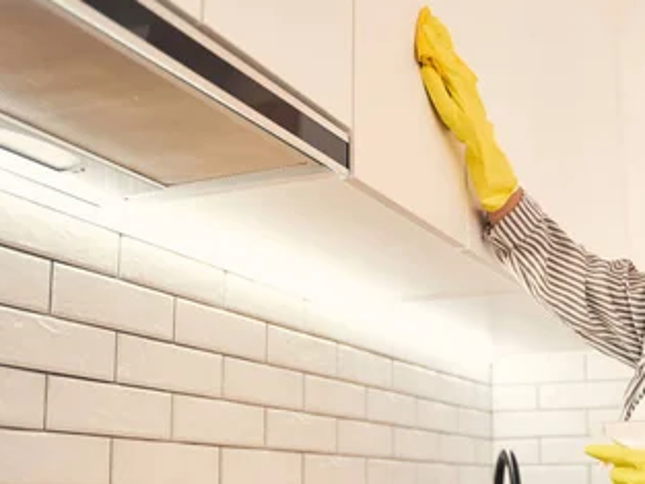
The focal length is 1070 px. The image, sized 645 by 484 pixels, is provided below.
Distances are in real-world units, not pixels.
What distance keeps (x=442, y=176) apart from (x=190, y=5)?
2.33 feet

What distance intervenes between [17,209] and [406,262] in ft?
2.35

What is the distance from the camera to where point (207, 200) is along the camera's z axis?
4.91ft

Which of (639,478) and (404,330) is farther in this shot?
(404,330)

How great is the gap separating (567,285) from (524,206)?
0.19m

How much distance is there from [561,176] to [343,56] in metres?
1.04

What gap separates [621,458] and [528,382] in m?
1.63

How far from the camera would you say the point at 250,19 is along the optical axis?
1204 millimetres

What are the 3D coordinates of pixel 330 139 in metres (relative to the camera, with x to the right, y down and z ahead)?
(0.01, -0.13, 1.34)

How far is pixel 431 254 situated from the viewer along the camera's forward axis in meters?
1.81

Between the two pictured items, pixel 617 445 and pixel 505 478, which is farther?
pixel 505 478

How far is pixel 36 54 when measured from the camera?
1.05m

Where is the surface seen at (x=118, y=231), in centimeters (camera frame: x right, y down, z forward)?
(-30, -1, 160)

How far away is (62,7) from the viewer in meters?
0.94

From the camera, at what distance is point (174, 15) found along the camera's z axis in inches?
42.9

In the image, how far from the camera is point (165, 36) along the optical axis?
3.47ft

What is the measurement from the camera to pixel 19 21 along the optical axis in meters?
0.97

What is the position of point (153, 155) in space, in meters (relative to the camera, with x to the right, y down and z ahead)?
(-0.21, -0.11, 1.34)

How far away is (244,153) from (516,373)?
195 centimetres

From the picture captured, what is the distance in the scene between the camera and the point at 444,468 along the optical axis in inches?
106

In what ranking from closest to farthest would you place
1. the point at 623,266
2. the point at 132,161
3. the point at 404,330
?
the point at 132,161 < the point at 623,266 < the point at 404,330

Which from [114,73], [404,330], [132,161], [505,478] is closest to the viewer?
[114,73]

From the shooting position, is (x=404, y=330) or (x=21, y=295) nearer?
(x=21, y=295)
